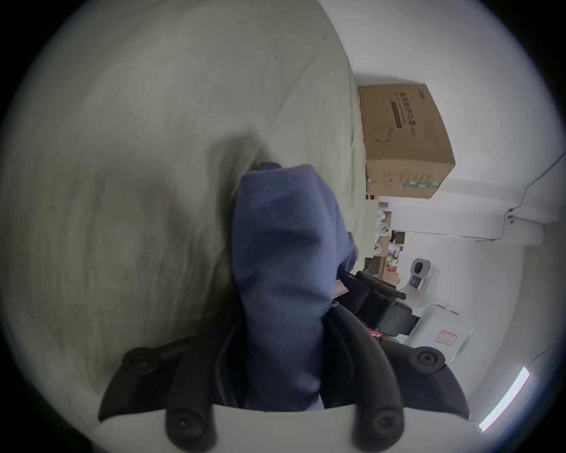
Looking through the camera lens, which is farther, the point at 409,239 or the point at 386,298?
the point at 409,239

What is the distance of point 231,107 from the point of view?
2.44 inches

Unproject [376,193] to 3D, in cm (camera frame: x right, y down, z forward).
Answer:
(67.7, -24.5, 108.6)

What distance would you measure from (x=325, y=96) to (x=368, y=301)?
0.820 ft

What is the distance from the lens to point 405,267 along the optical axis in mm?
2325

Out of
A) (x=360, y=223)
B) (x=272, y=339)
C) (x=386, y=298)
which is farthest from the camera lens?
(x=360, y=223)

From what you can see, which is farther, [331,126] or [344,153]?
[344,153]

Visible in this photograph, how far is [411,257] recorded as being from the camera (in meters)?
2.294

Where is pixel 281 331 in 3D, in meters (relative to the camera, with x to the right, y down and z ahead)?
(-0.001, 0.046, 0.065)

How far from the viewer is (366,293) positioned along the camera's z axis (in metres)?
0.153

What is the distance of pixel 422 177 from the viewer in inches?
27.15

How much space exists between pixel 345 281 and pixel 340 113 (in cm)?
27.4

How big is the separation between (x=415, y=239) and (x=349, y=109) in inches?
114.08

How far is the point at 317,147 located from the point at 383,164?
0.763 meters

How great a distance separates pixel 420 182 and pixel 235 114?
1.094 metres

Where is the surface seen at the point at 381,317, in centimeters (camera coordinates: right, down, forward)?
(9.4, 8.6, 12.8)

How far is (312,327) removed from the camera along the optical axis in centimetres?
6.9

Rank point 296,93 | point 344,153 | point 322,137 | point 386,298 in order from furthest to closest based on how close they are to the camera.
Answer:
point 344,153, point 322,137, point 386,298, point 296,93

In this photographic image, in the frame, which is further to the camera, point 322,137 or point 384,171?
point 384,171

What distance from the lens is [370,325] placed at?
13.3 cm

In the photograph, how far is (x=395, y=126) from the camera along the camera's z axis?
0.645 metres

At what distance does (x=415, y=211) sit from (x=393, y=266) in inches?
40.68

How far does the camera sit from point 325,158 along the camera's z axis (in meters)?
0.181
